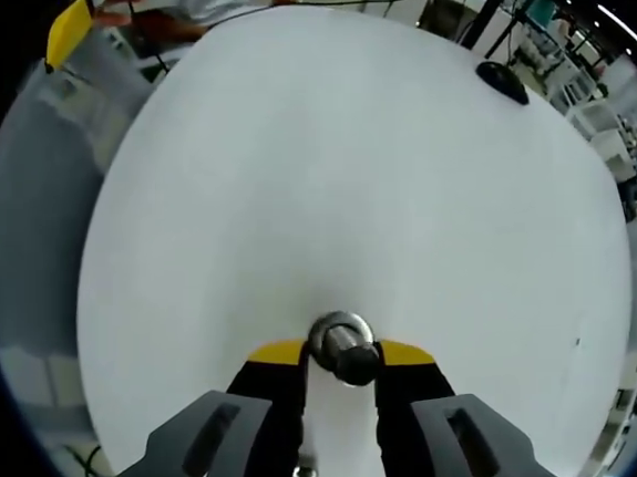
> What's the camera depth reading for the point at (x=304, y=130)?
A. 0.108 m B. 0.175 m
B
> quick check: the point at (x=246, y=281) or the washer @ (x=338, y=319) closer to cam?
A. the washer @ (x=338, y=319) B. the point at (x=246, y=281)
A
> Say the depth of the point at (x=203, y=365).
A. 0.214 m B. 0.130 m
B
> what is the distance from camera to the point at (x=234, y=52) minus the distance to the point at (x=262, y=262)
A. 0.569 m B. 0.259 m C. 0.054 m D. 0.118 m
C
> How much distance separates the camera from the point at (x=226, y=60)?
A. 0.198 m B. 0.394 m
A
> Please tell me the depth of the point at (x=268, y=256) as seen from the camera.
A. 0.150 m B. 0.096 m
A
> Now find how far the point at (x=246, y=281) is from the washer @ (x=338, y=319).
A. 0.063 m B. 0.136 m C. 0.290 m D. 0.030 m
A
